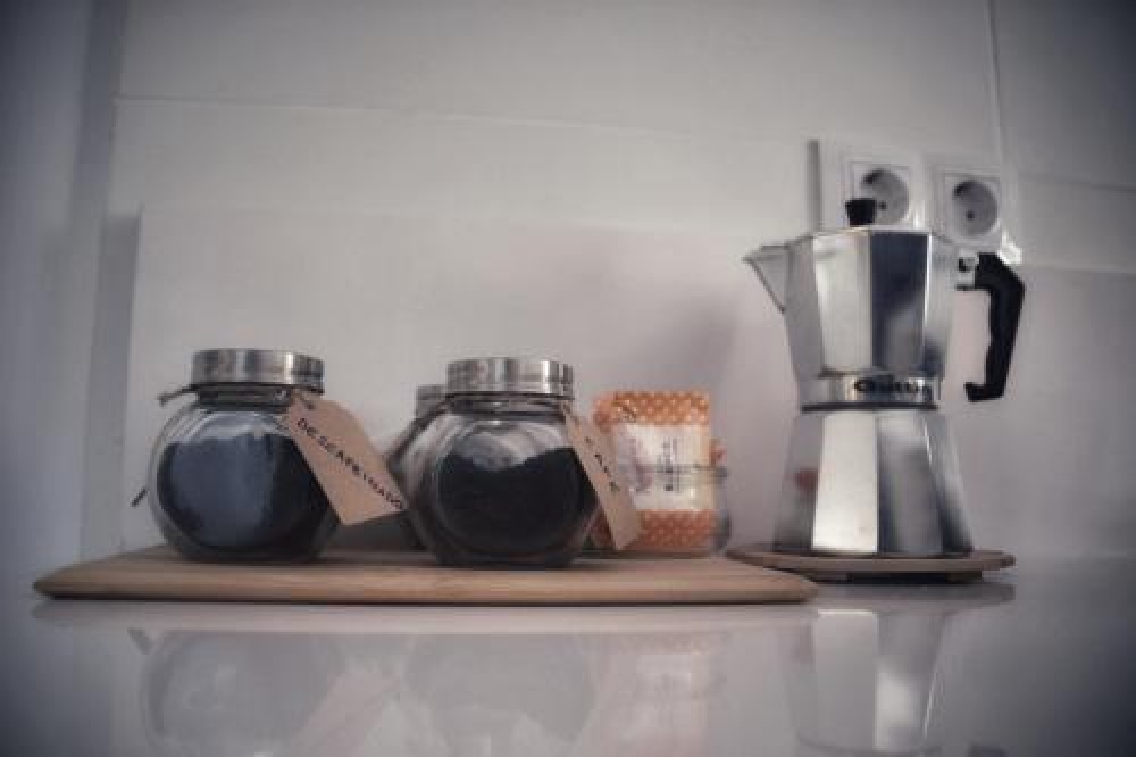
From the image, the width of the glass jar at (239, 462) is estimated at 0.111m.
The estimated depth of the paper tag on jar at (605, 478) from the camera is 0.530m.
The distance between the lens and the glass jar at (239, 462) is 0.522m.
